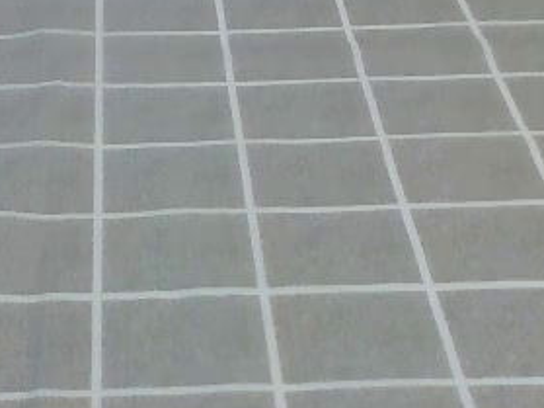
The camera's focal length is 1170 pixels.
pixel column 236, row 264 z-depth:
36.0cm
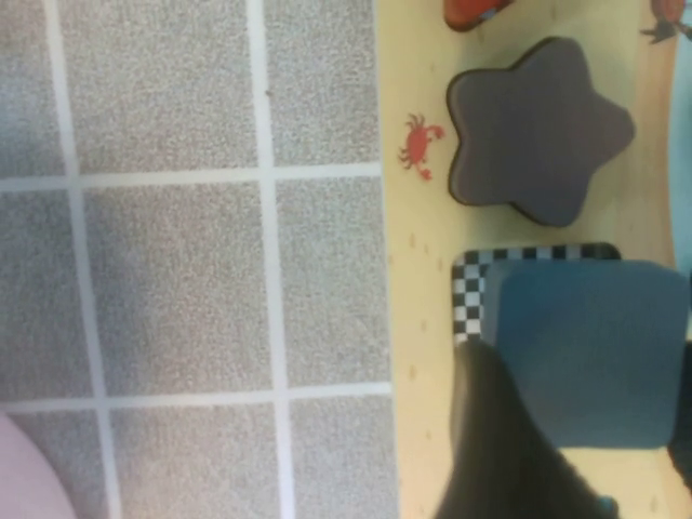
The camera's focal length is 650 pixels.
pixel column 576, row 148 z-depth:
13.2cm
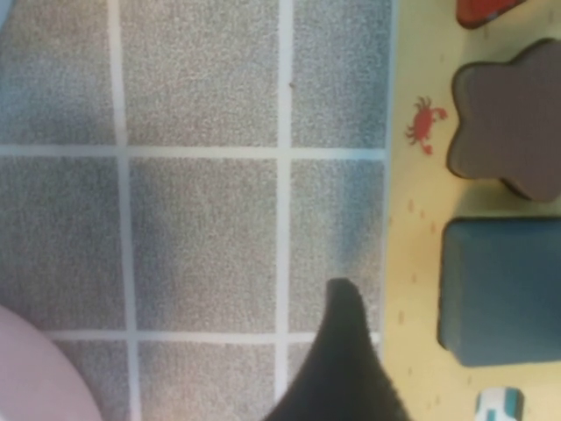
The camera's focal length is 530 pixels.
pixel column 310, row 47 z-depth:
12.5cm
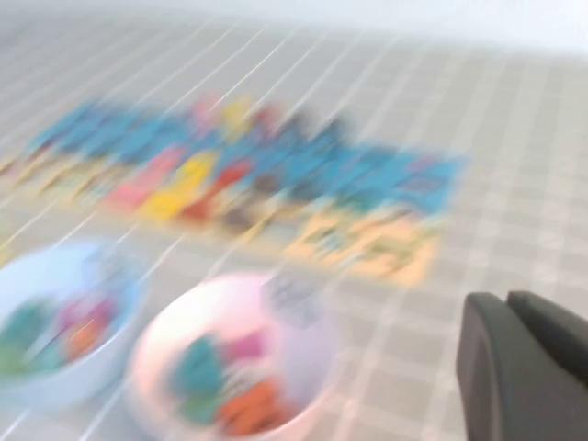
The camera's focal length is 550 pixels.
pixel column 333, row 16 z-depth:
80.0cm
